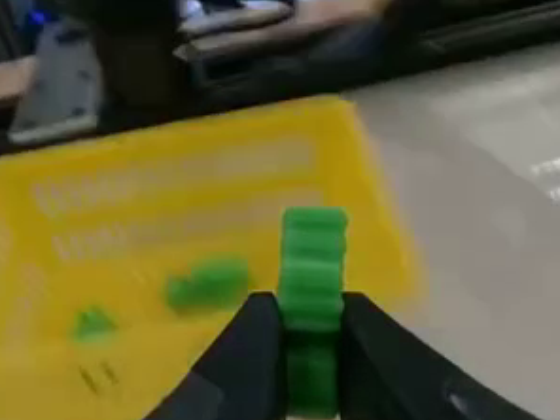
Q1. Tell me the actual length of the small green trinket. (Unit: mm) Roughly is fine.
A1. 34

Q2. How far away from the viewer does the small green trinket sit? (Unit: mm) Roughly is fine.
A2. 99

